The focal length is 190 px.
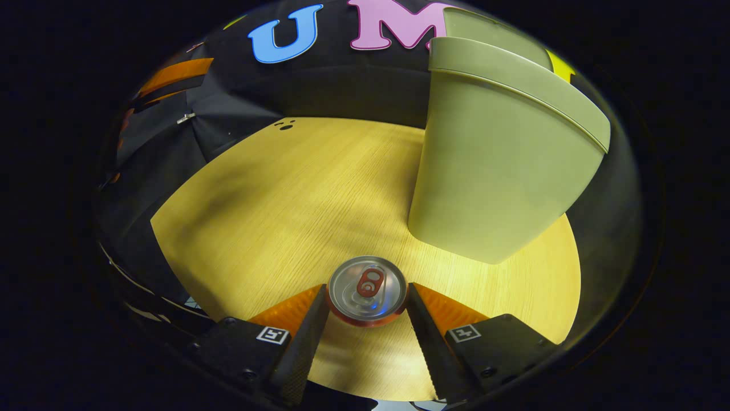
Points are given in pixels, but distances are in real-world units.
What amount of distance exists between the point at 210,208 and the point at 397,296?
419mm

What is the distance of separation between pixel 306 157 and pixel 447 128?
14.65 inches

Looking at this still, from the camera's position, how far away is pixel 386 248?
246 mm

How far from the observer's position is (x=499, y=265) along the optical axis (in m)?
0.21

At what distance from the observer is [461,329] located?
6.4 centimetres

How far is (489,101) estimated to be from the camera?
0.09 m

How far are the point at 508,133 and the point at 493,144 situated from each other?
1.9 cm

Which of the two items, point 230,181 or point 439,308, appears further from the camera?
point 230,181

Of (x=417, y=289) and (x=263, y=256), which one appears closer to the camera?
(x=417, y=289)

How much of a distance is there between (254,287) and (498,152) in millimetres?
318

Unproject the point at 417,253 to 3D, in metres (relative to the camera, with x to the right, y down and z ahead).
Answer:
(0.070, 0.062, 0.239)

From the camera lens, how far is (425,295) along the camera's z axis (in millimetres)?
121

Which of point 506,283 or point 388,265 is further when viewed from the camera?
point 506,283

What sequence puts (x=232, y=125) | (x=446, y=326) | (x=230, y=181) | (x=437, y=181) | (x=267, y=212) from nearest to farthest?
(x=446, y=326) < (x=437, y=181) < (x=267, y=212) < (x=230, y=181) < (x=232, y=125)

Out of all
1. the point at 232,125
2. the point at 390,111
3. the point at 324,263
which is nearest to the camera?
the point at 324,263

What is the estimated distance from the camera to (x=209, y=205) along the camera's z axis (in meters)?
0.31

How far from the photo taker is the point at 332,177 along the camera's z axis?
362 millimetres

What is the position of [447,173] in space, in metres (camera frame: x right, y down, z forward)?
(0.078, -0.041, 0.160)

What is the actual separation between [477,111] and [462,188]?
0.288 feet

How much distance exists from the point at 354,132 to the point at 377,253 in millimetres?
446

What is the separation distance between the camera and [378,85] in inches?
17.07

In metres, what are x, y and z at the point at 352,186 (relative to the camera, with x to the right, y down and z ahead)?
(-0.023, -0.053, 0.339)

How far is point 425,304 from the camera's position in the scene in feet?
0.35
